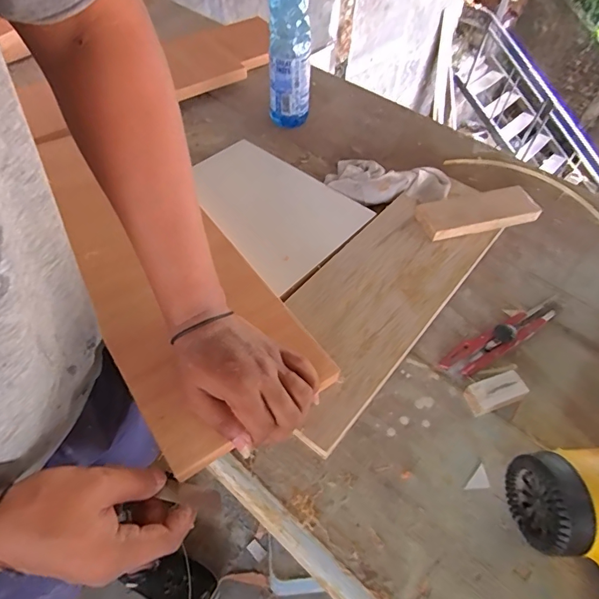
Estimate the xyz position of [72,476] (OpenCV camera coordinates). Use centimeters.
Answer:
(-14.9, 11.6, 28.1)

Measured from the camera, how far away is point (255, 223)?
543 mm

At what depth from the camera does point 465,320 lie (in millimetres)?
486

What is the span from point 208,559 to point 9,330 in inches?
39.04

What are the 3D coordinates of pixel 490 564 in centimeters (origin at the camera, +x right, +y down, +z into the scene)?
(15.0, 20.8, 33.7)

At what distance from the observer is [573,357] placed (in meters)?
0.467

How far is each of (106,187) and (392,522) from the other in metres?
0.345

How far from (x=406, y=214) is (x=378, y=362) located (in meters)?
0.225

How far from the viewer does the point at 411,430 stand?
1.312 ft

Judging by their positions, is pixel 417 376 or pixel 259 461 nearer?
pixel 259 461

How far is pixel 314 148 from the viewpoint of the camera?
666 mm

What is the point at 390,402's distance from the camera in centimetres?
41.7

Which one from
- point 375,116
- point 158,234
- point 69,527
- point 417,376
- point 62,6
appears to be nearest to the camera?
point 62,6

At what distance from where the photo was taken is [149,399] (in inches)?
14.26

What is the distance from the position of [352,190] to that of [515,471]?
385mm

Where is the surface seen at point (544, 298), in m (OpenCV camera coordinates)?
(0.291, -0.001, 0.509)

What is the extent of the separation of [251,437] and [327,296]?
0.619 feet

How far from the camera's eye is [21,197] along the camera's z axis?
23.8cm

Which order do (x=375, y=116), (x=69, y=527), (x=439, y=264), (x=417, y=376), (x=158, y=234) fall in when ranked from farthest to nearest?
(x=375, y=116) → (x=439, y=264) → (x=417, y=376) → (x=158, y=234) → (x=69, y=527)

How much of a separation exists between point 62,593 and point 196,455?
0.394 meters

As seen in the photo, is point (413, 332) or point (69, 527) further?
point (413, 332)

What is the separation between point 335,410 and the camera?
0.386 m

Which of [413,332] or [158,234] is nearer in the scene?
[158,234]
